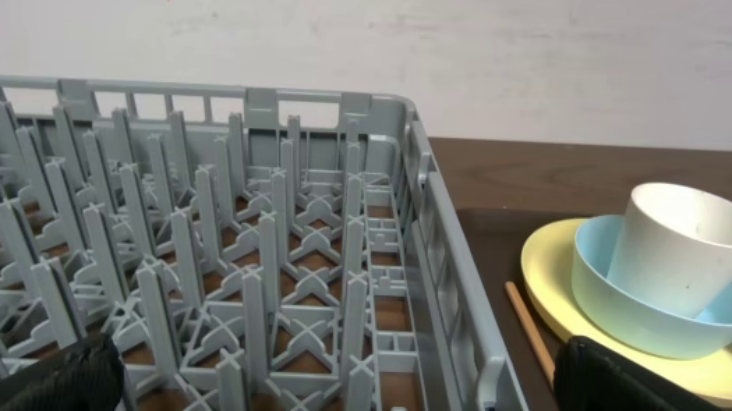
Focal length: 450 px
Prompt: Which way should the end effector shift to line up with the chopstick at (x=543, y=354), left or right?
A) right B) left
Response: A

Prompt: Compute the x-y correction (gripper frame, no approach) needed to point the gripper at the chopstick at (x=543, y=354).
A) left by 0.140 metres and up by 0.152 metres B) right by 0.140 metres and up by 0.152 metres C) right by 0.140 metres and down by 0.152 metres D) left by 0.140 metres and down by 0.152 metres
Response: C

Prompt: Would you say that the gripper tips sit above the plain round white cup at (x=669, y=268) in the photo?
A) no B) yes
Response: A

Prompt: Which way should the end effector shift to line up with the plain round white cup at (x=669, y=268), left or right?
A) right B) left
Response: A

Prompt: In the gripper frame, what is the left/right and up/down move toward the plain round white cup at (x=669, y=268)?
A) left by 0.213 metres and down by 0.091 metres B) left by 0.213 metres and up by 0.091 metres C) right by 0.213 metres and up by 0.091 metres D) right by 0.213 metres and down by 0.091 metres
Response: D

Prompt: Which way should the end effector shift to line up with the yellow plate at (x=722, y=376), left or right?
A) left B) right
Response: B

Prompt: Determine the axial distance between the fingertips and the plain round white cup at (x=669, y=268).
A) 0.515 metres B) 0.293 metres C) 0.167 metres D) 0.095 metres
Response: C

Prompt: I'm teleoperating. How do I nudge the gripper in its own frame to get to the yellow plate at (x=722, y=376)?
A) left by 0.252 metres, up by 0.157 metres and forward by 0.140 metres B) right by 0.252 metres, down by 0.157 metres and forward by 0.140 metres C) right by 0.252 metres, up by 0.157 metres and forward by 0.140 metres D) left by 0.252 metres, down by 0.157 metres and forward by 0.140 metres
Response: B

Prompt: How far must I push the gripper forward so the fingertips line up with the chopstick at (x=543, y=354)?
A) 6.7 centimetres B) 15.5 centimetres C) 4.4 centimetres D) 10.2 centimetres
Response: B

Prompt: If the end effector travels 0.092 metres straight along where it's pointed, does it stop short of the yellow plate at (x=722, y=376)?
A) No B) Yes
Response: B

